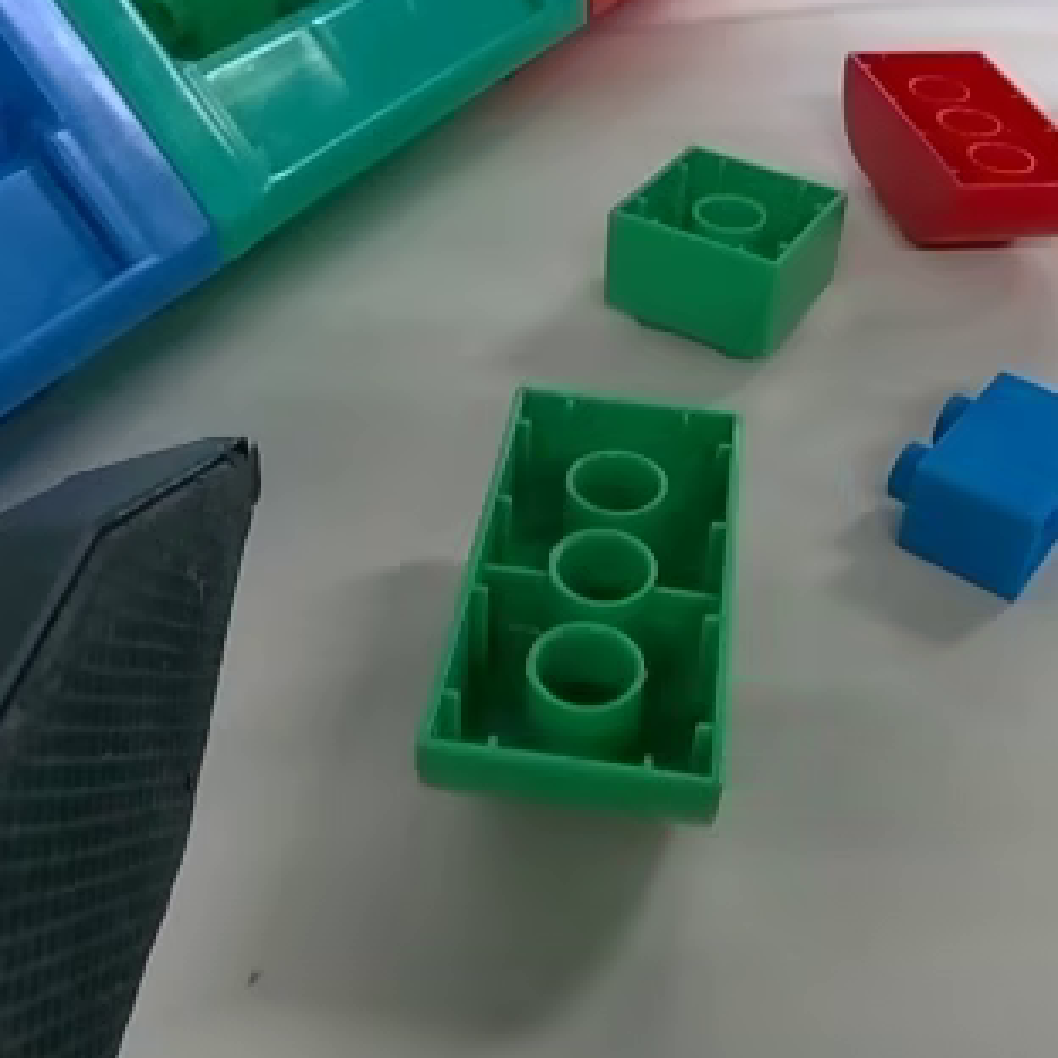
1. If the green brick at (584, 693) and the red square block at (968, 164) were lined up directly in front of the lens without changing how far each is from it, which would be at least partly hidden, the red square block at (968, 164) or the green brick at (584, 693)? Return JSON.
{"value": "the red square block"}
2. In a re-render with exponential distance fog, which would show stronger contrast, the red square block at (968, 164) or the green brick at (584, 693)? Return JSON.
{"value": "the green brick"}
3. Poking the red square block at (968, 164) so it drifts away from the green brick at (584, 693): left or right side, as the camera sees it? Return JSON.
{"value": "left"}
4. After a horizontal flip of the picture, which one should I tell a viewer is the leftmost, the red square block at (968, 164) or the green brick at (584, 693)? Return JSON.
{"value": "the red square block"}
